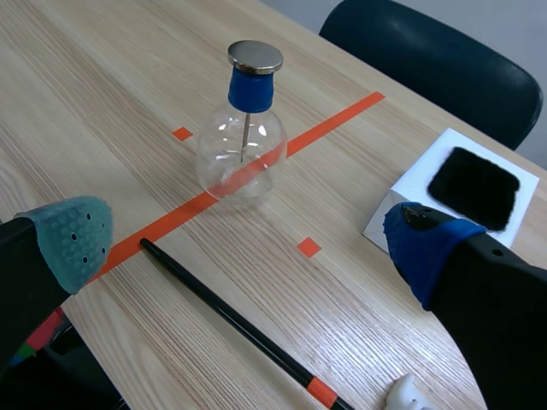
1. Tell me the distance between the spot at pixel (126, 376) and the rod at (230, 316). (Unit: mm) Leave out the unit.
89
